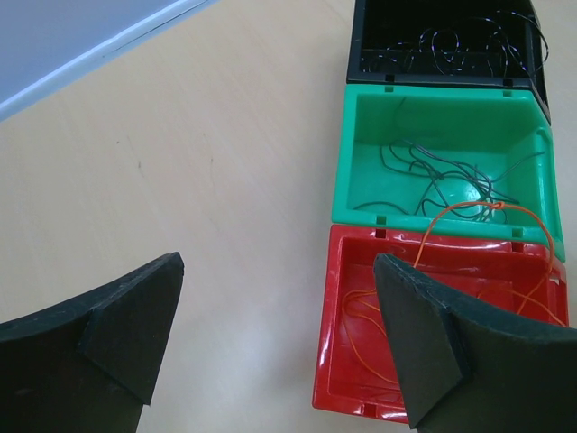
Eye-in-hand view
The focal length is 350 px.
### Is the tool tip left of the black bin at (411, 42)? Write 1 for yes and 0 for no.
1

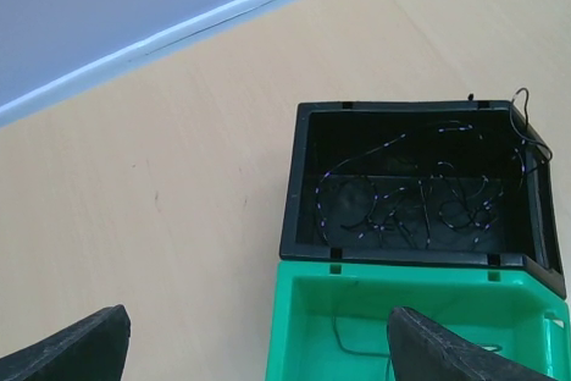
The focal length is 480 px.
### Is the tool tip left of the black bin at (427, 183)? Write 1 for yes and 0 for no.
1

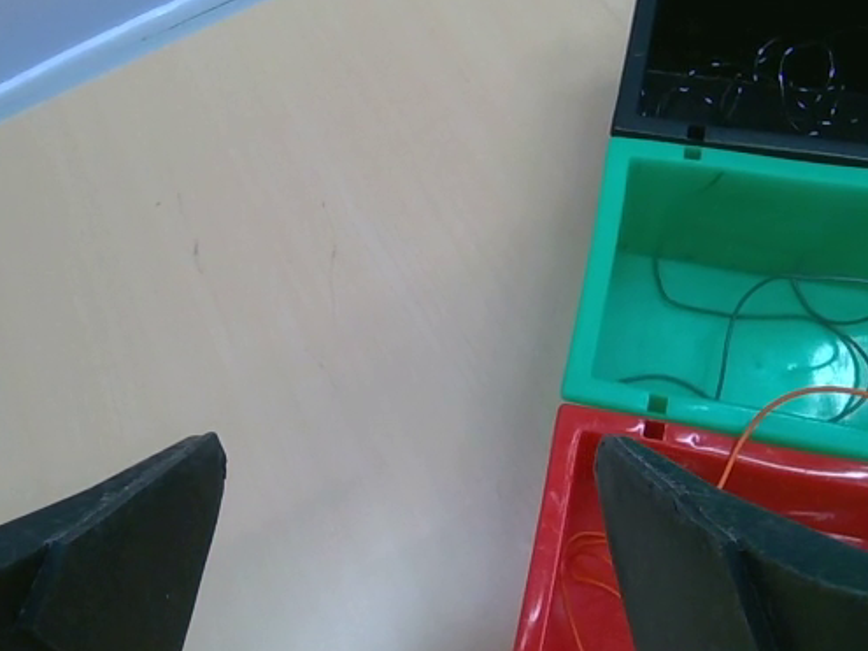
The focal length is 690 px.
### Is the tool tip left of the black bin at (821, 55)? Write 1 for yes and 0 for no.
1

